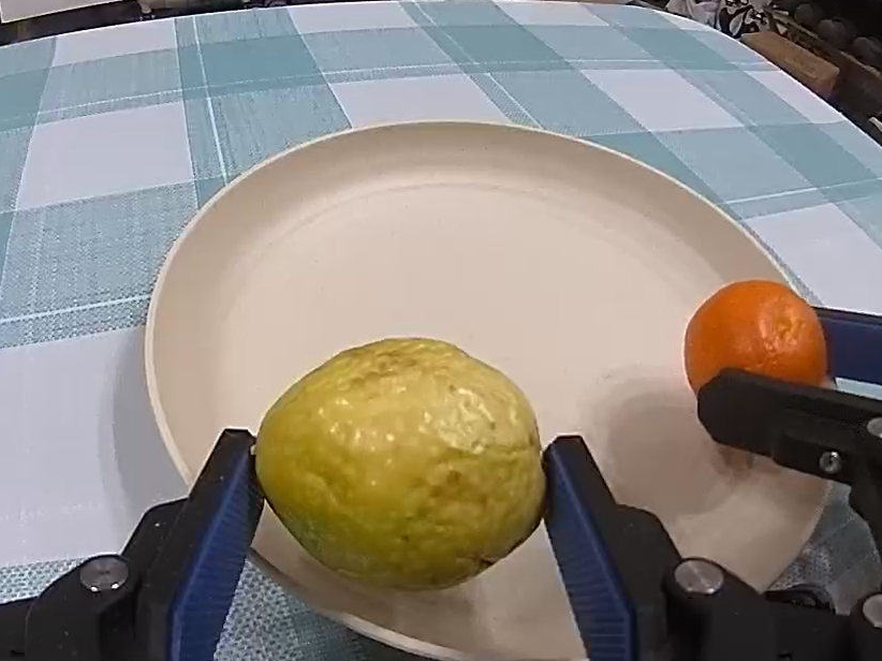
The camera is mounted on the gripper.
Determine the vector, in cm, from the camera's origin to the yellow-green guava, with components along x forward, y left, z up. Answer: (9.6, 0.0, -2.8)
